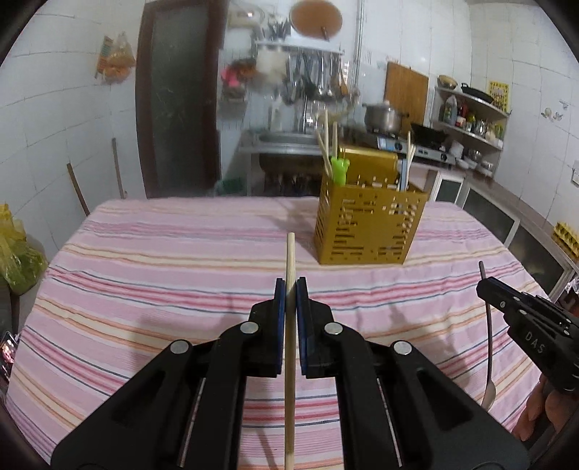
How long would a straight line from point [312, 396] to point [209, 310] be? In millimeters, please. Answer in JSON.
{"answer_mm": 153}
Find the distance between point [222, 329] and the camera. In millimeters, please. Answer in JSON.
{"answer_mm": 225}
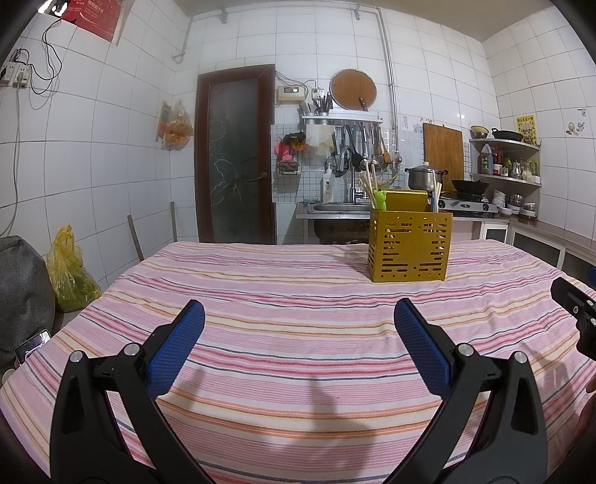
How long would a straight line from point [255, 321] to point [323, 276] be? In millimeters, please. Answer in JSON.
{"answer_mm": 174}
Find the distance between point [158, 221] and the camera. In millimeters, please. Answer in JSON.
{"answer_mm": 1535}
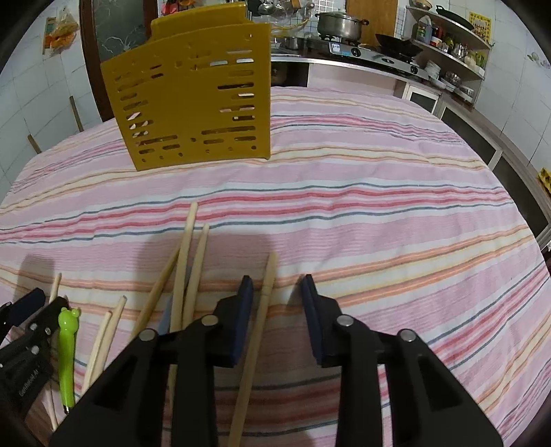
How long would a straight line from point [264, 199] to point [408, 302] be? In millimeters, please. Answer in JSON.
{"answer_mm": 129}
Find the distance between point [136, 272] and the camera. In millimeters, please. Answer in JSON.
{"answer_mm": 122}
